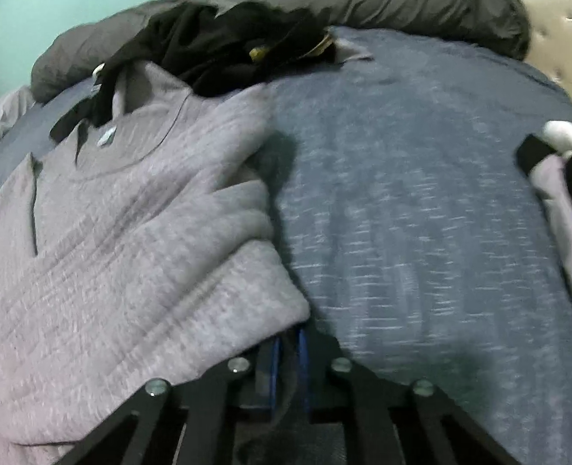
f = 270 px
| the spot at pixel 134,322 camera depth | 4 in |
| which farther the spot at pixel 341,52 or the spot at pixel 227,373 | the spot at pixel 341,52 |
| the spot at pixel 295,255 range from camera | 6 in |
| 3D distance between the spot at pixel 358,332 and the spot at pixel 468,176 | 6 in |
| the spot at pixel 358,332 camera distance | 4 in |
| the spot at pixel 295,255 to the spot at pixel 341,52 straight line | 14 in |
| deeper of the spot at pixel 411,135 and the spot at pixel 468,176 | the spot at pixel 411,135 |
| distance the spot at pixel 227,373 to the spot at pixel 134,322 | 2 in |
